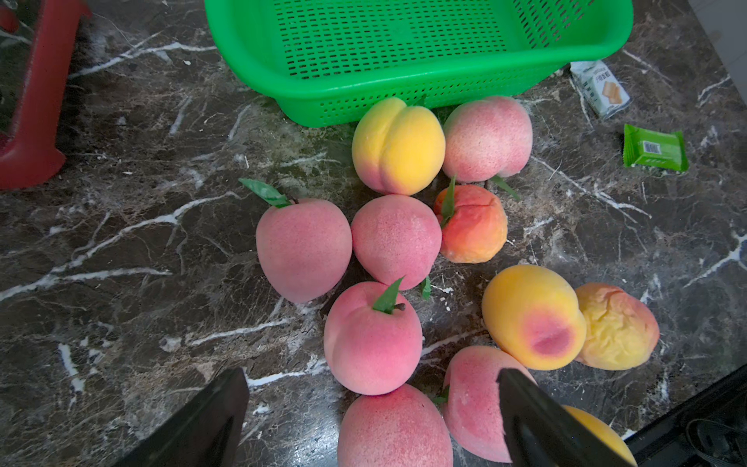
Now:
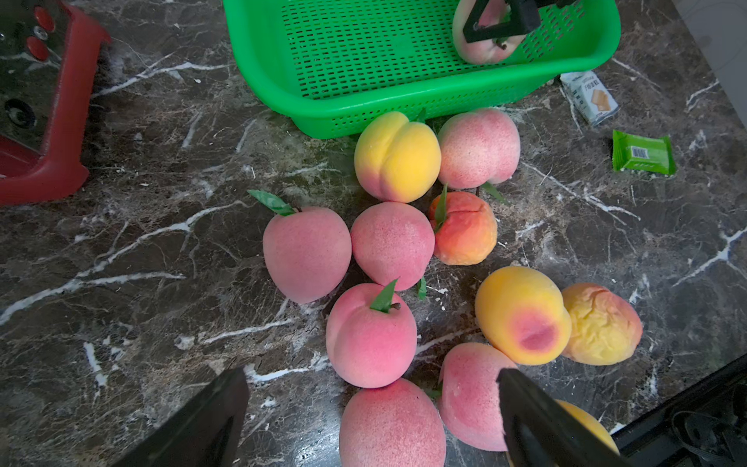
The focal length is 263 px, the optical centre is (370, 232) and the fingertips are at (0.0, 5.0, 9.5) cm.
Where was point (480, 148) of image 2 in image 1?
[491, 138]
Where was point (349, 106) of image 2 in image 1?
[337, 87]
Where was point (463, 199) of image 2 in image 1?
[472, 192]
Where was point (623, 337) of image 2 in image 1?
[640, 341]
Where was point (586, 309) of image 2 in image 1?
[601, 311]
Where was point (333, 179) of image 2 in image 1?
[332, 170]
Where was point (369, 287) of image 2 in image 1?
[371, 286]
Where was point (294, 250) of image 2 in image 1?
[289, 245]
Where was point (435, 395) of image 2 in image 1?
[440, 401]
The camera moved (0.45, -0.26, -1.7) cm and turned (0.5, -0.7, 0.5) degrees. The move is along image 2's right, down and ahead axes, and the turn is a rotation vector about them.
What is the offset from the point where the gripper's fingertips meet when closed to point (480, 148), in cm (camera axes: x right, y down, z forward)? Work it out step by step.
In image 1: (491, 138)
Lens distortion: small
Corrected for the turn = (491, 138) rotated by (-0.5, 0.7, -0.5) degrees = (494, 139)
Shift in x = 494 - 480 = 14 px
Pixels from centre = 494 - 370 = 124 px
Depth = (focal length × move right - pixels from centre × move ahead) / shift = (263 × 0.45 - 124 × (-1.7)) / 14 = (118.35 - (-210.8)) / 14 = 329.15 / 14 = 23.5 cm
Right of the camera ≈ 9.8 cm
Down from the camera ≈ -7.0 cm
From the fingertips = (right, down, depth) - fingertips = (9.8, -7.0, 23.5) - (0.0, 5.0, 9.5) = (9.8, -12.0, 14.0) cm
Between the fingers? no
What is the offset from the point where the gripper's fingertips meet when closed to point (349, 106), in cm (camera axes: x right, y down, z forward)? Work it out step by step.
In image 1: (337, 87)
Lens distortion: small
Corrected for the turn = (337, 87) rotated by (-0.5, 0.7, -0.5) degrees = (339, 90)
Shift in y = 90 - 106 = -16 px
Pixels from centre = 90 - 232 = -142 px
Depth = (focal length × move down - pixels from centre × move ahead) / shift = (263 × (-0.26) - (-142) × (-1.7)) / (-16) = (-68.38 - 241.4) / (-16) = -309.78 / (-16) = 19.4 cm
Right of the camera ≈ -1.6 cm
Down from the camera ≈ -8.6 cm
From the fingertips = (right, down, depth) - fingertips = (-1.6, -8.6, 19.4) - (0.0, 5.0, 9.5) = (-1.6, -13.6, 9.9) cm
Between the fingers? no
